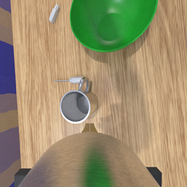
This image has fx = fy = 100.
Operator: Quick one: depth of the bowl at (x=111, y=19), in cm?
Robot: Around 27cm.
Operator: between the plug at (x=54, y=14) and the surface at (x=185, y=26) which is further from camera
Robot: The plug at (x=54, y=14) is the farther one.
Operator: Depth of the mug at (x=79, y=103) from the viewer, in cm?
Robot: Close to 29cm.
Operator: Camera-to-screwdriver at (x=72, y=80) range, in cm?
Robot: About 28cm.
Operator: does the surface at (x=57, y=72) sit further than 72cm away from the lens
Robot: No
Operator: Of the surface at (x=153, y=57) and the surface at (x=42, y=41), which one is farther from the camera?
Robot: Farther: the surface at (x=42, y=41)
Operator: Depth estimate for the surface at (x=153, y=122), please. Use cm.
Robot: About 25cm.
